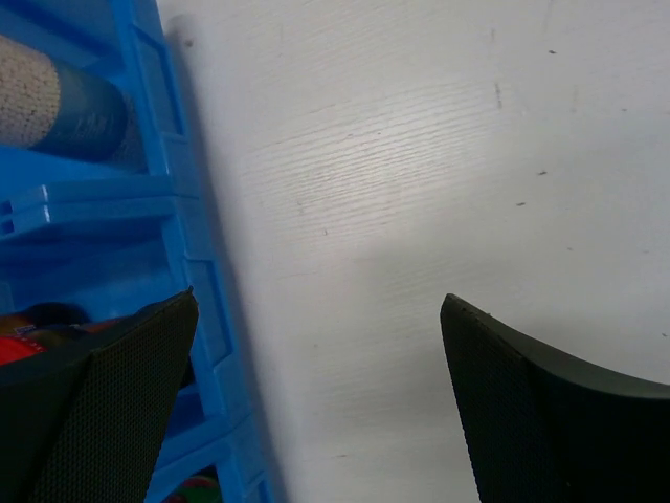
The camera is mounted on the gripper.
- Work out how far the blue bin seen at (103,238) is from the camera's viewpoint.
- 272 mm
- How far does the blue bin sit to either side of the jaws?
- left 150 mm
